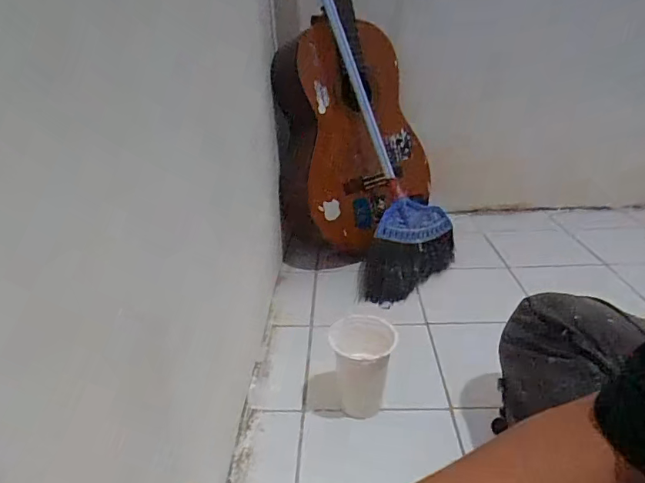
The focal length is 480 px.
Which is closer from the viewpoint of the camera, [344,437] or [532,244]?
[344,437]

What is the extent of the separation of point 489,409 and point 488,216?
647mm

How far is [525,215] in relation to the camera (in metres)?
1.21

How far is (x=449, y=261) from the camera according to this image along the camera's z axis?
1.01m

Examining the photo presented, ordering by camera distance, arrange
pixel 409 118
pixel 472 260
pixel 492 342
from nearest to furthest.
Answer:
1. pixel 492 342
2. pixel 472 260
3. pixel 409 118

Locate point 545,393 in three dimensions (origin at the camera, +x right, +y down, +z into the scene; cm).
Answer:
(23.1, 15.8, 49.5)

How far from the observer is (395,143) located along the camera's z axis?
41.92 inches

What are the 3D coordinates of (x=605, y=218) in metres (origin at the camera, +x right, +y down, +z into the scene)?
(0.704, -0.058, 1.185)

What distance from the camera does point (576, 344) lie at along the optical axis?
497mm

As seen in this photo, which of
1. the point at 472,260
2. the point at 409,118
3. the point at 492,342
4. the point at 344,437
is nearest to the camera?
the point at 344,437

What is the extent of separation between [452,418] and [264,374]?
10.88 inches

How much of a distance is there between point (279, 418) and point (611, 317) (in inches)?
16.63

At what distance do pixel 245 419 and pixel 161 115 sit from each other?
19.31 inches

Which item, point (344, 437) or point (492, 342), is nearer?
point (344, 437)

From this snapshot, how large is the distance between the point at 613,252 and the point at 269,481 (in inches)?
33.37

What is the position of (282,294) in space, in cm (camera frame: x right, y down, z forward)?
(-8.5, 11.1, 100.2)

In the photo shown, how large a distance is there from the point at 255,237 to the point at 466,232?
48.3 centimetres

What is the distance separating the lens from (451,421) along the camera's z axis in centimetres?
63.1

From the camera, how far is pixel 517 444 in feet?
1.02

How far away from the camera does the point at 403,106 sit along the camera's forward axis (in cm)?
110.4

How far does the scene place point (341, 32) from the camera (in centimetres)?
92.1

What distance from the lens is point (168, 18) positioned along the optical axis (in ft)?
2.09

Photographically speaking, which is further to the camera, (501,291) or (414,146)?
(414,146)
